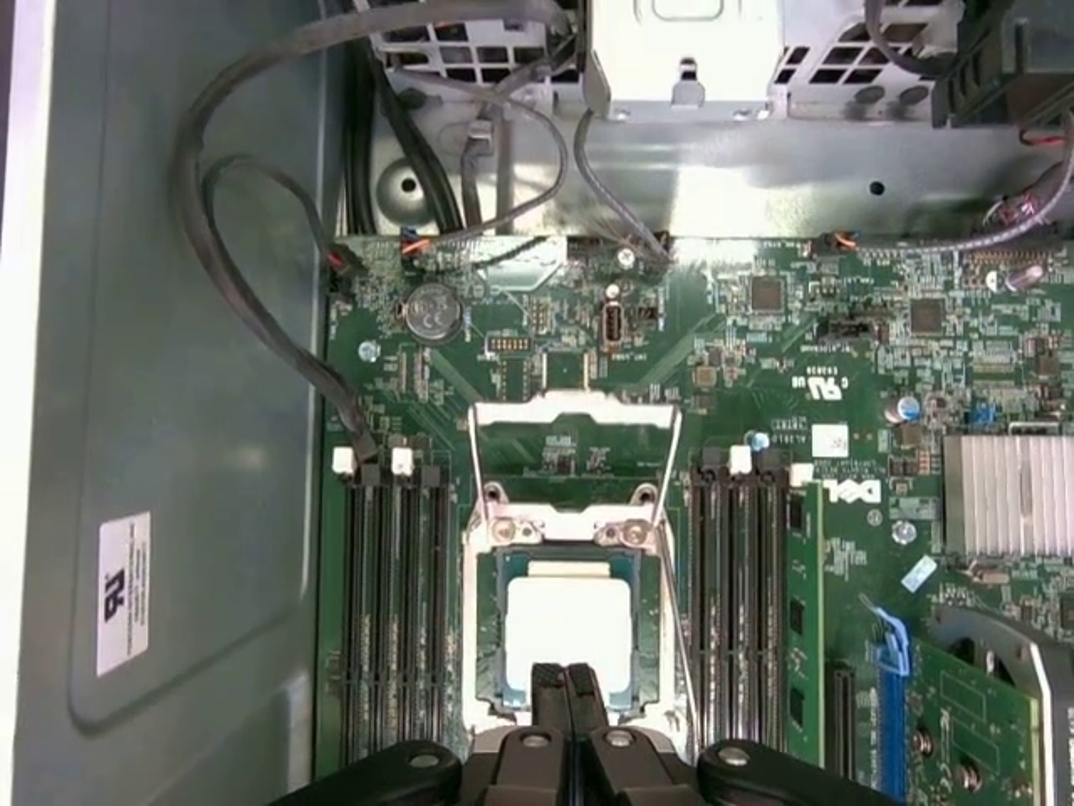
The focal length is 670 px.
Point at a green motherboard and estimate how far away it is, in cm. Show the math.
Pixel: (823, 378)
Edges: (693, 735), (703, 241)
Span in the image = sqrt((703 - 693)^2 + (735 - 241)^2) = 494 px
Real span ≈ 17.8 cm
Depth = focal length * real span / span in the image = 670 * 17.8 / 494 = 24.1 cm
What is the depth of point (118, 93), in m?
0.13
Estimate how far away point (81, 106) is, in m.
0.12
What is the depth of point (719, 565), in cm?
23.5
